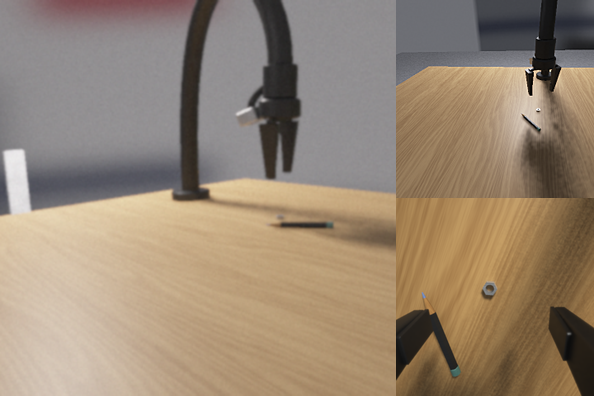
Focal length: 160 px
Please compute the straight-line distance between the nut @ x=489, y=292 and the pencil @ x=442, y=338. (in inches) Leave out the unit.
2.9
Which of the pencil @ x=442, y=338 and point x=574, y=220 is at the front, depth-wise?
point x=574, y=220
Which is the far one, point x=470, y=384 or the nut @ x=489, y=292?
point x=470, y=384
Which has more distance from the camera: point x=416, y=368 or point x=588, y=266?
point x=416, y=368
